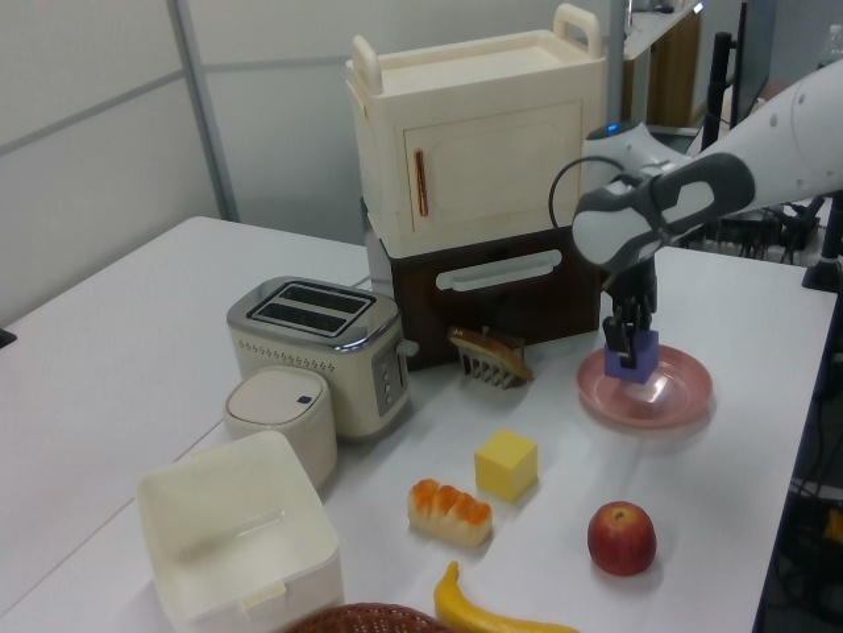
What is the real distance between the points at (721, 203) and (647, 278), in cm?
31.6
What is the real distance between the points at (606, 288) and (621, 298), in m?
0.025
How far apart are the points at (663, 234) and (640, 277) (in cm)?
23.7
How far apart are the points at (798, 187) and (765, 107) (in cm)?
8.2
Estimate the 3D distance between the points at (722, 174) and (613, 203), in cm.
14.7
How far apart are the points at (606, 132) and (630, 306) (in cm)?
25.3
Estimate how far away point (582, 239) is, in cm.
93.6
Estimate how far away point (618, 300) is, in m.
1.105
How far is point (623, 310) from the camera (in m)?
1.106
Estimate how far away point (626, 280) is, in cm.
108.2
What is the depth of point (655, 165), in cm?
95.2
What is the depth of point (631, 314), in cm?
112.0
